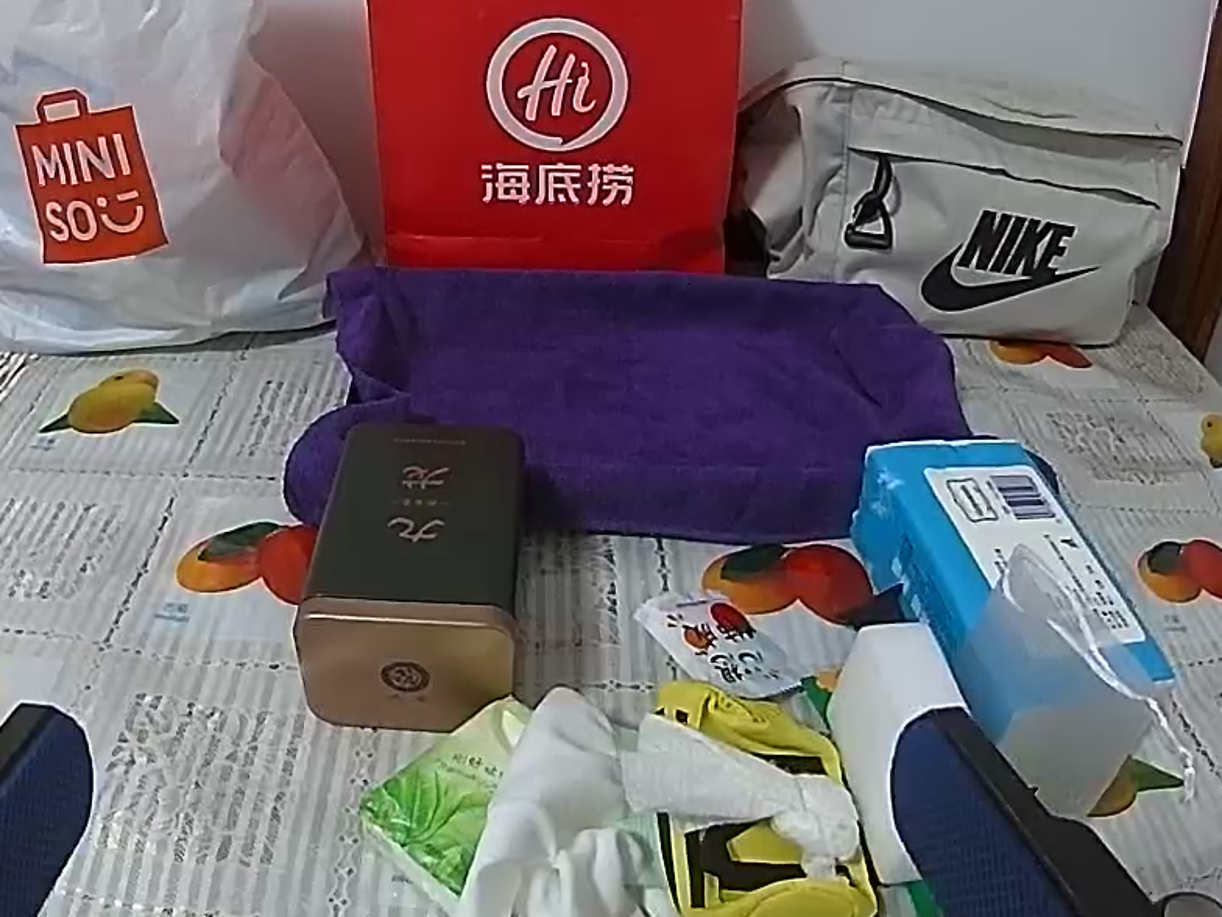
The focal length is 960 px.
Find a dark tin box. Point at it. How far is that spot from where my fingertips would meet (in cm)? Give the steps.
Where the fingertips would meet: pixel (494, 690), depth: about 13.1 cm
Dark tin box: pixel (409, 588), depth: about 34.2 cm
Forward = object depth - fingertip depth = 34.2 - 13.1 = 21.1 cm
Right of the fingertips: about -3.1 cm
Down from the fingertips: about 1.9 cm
Distance = sqrt(forward^2 + right^2 + down^2) = sqrt(21.1^2 + (-3.1)^2 + 1.9^2) = 21.4 cm
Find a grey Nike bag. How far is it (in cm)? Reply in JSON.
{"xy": [960, 217], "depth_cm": 57.5}
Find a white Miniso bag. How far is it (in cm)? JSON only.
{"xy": [120, 106], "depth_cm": 47.2}
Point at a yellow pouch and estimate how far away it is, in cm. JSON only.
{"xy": [758, 855], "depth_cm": 28.9}
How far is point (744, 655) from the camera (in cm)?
39.0
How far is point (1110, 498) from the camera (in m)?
0.479
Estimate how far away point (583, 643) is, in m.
0.404
